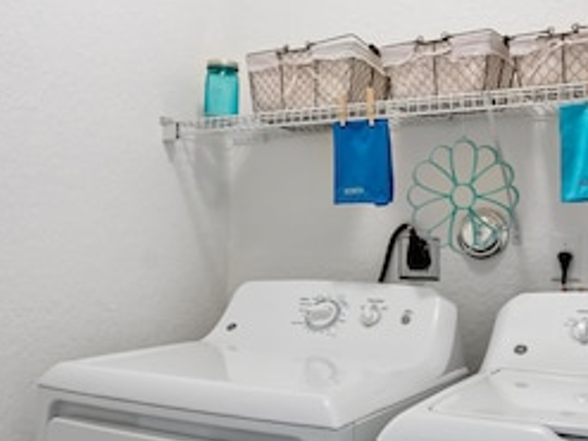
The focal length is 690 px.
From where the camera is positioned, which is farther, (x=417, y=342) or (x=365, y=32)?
(x=365, y=32)

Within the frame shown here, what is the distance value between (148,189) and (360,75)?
24.7 inches

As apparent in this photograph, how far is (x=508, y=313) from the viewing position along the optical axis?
1.42 metres

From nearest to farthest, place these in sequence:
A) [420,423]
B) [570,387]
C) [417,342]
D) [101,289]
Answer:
1. [420,423]
2. [570,387]
3. [417,342]
4. [101,289]

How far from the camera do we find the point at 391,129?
1847 mm

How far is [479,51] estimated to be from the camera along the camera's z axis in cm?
149

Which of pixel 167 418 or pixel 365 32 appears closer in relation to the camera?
pixel 167 418

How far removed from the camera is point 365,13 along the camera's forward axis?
1925 mm

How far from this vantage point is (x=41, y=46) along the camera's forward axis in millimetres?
1553

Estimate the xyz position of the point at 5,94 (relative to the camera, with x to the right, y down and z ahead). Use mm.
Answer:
(-593, -265, 1479)

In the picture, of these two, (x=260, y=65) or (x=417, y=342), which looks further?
(x=260, y=65)

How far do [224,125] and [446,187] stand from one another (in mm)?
604

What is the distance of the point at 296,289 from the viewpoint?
166cm

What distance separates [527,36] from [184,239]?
3.45 feet

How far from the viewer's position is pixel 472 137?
172 centimetres

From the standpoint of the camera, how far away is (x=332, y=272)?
6.36ft

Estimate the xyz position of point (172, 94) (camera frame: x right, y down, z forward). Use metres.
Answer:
(-0.33, -0.35, 1.92)

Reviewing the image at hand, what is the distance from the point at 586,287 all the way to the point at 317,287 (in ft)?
2.06

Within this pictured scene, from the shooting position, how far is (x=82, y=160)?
165cm

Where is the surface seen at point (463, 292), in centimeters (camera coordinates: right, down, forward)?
(43, 18, 172)

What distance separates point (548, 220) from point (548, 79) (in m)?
0.36

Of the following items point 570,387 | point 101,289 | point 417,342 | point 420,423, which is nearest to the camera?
point 420,423

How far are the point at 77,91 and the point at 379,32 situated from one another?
819 millimetres
